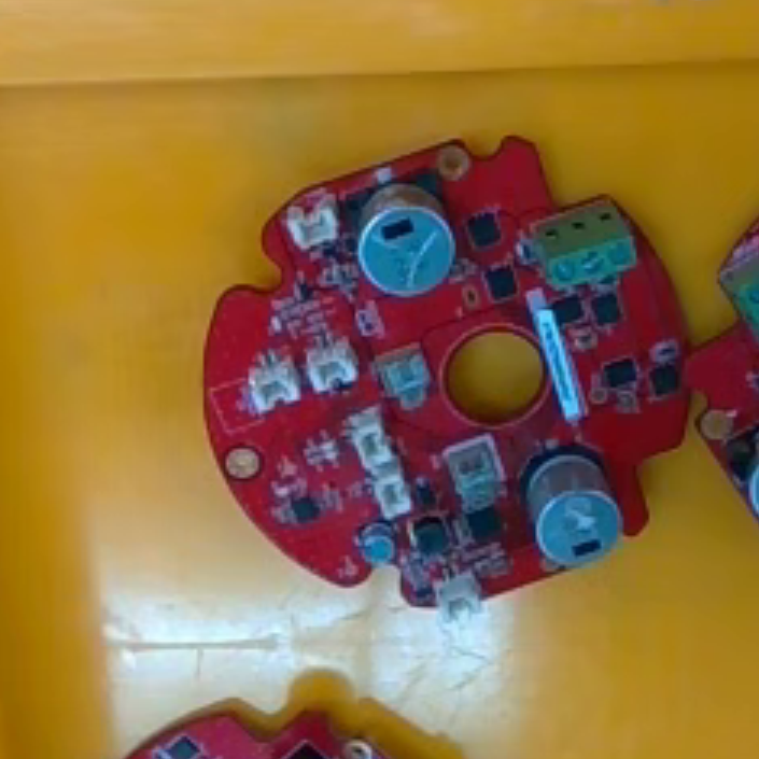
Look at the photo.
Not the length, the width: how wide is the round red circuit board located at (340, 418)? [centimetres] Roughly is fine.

The round red circuit board located at (340, 418): about 9 centimetres.

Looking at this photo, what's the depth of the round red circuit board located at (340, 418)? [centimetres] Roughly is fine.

I'd estimate 24 centimetres.

